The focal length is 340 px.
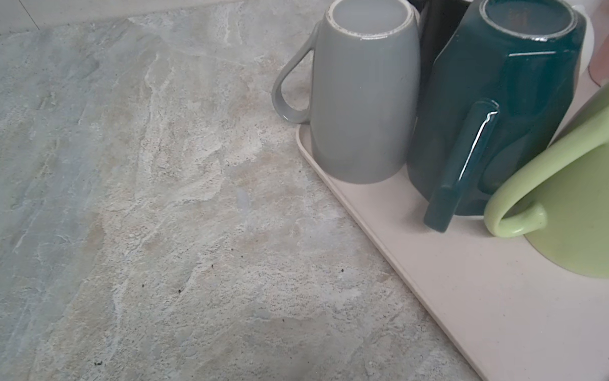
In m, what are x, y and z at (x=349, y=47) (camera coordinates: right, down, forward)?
(0.026, -0.076, 0.198)

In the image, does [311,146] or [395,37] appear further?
[311,146]

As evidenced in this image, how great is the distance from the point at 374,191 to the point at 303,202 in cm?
5.6

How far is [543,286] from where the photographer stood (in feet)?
0.663

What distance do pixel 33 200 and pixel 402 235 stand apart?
29.7 centimetres

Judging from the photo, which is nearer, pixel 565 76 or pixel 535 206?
pixel 565 76

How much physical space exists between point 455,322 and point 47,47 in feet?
1.714

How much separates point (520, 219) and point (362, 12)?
15.6cm

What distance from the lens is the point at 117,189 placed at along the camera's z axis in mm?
288

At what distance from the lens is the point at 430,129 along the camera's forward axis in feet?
0.722

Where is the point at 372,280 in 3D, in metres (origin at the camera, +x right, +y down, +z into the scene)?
(0.045, 0.056, 0.218)

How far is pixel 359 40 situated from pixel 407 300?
0.148 m

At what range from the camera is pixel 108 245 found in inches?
10.08

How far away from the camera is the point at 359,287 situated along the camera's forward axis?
0.709ft

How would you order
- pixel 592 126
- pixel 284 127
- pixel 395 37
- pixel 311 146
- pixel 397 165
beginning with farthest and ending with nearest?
1. pixel 284 127
2. pixel 311 146
3. pixel 397 165
4. pixel 395 37
5. pixel 592 126

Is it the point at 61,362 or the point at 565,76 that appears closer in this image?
the point at 565,76

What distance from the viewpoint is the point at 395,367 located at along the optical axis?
18.6 cm

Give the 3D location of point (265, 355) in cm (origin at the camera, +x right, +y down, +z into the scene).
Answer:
(-2.2, 9.2, 19.8)

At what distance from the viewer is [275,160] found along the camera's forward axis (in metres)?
0.289

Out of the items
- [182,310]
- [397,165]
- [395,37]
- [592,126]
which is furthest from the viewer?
[397,165]

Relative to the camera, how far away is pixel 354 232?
24.1 cm

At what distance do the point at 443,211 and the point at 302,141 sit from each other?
137 millimetres

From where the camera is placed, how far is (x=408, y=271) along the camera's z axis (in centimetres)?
21.7
